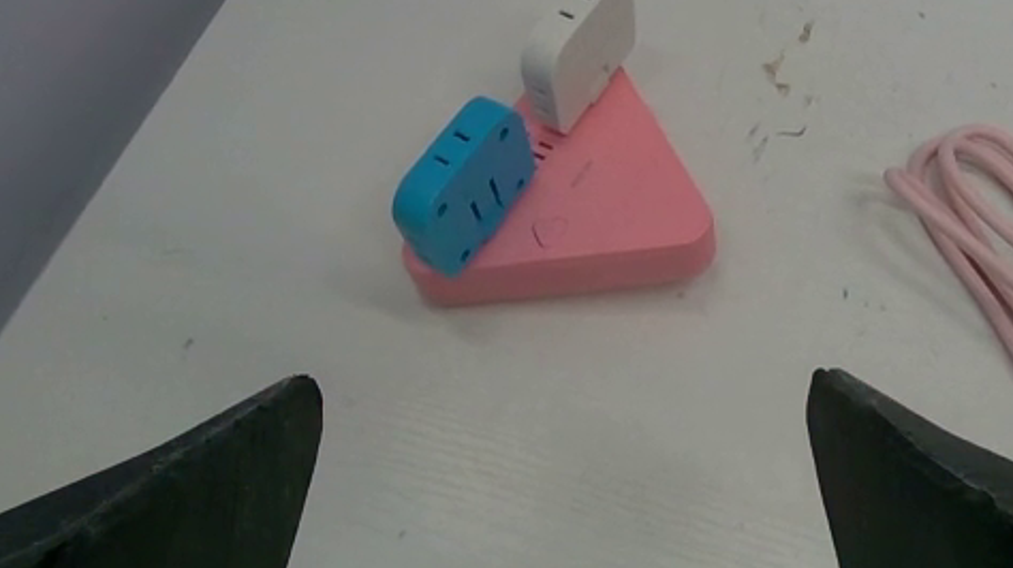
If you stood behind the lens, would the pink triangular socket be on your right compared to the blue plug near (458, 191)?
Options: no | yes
yes
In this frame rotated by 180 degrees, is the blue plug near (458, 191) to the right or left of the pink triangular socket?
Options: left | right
right
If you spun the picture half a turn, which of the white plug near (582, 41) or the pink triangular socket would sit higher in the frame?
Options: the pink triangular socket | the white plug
the pink triangular socket
